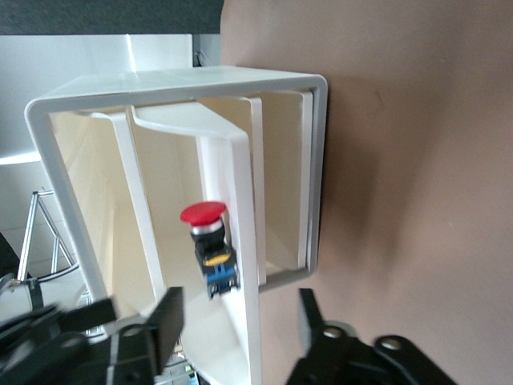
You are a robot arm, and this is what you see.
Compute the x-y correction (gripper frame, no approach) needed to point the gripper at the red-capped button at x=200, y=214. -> Shift 3.7 centimetres to the left and 3.9 centimetres up.
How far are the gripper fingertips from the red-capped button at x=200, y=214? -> I'd put it at 10.6 centimetres.
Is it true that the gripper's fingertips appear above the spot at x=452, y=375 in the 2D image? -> Yes.
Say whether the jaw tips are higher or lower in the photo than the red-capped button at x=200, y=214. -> In the photo, the jaw tips appear lower than the red-capped button at x=200, y=214.
